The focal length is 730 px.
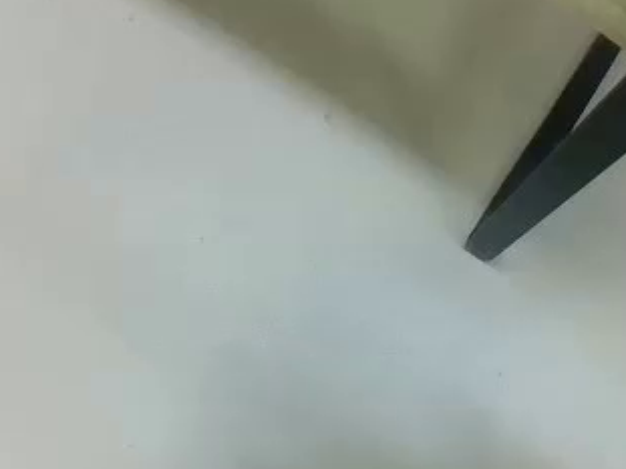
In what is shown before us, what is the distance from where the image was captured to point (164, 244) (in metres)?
0.25

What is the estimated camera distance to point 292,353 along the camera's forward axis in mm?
243

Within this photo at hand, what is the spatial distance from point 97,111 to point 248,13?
67mm

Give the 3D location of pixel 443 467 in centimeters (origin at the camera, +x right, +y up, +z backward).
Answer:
(4.4, -7.8, -23.5)

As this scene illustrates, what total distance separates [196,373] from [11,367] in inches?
2.67

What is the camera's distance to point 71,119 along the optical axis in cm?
26.1

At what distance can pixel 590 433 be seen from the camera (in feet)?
0.78

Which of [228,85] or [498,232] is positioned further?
[228,85]

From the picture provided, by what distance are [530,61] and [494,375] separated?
0.12 metres

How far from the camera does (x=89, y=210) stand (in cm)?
25.4

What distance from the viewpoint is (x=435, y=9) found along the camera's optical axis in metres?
0.27

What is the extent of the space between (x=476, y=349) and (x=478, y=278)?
0.080 ft

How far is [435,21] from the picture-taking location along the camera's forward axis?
0.880 feet

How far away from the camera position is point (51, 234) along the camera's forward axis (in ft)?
0.83

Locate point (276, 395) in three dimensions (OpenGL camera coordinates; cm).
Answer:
(-1.2, -5.4, -24.0)

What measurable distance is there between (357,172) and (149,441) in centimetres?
11.7

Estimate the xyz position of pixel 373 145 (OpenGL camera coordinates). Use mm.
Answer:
(21, 32, -258)

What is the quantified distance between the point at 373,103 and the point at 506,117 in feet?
0.16

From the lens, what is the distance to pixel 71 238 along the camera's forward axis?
0.825 feet
